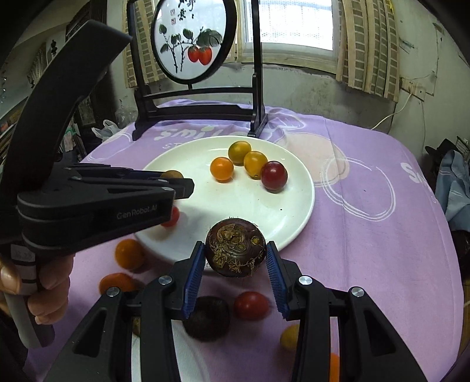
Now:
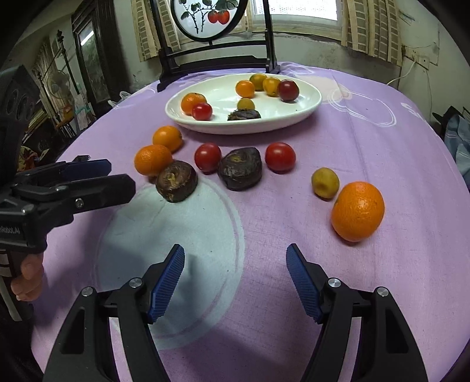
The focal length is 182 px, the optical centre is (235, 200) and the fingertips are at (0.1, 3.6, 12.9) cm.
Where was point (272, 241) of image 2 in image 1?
out of view
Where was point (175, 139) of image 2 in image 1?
[138, 258]
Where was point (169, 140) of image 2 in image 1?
[131, 260]
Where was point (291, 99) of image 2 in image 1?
[277, 189]
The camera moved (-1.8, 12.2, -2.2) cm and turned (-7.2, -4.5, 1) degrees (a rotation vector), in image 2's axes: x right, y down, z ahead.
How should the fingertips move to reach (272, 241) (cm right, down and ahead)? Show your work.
In image 1: out of view, so can't triangulate
Estimated depth ≈ 13.4 cm
Right of the camera ≈ 2.8 cm
Down from the camera ≈ 3.2 cm
From the fingertips = (right, down, depth) - fingertips = (2.8, 3.2, 13.4) - (0.1, 3.6, 12.9) = (2.7, -0.4, 0.5) cm
Between the fingers? maybe
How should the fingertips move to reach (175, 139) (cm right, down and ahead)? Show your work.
In image 1: (138, 258)
Lens distortion: too large to triangulate
Estimated depth ≈ 21.1 cm
Right of the camera ≈ -7.6 cm
Down from the camera ≈ -7.6 cm
From the fingertips = (right, down, depth) - fingertips = (-7.6, -7.6, 21.1) - (0.1, 3.6, 12.9) = (-7.7, -11.2, 8.2) cm
Between the fingers? no
